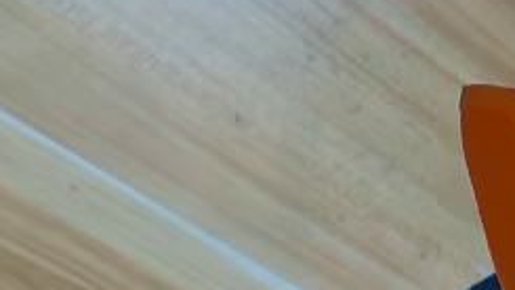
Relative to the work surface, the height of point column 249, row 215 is 0 mm.
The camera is 209 mm above the work surface.
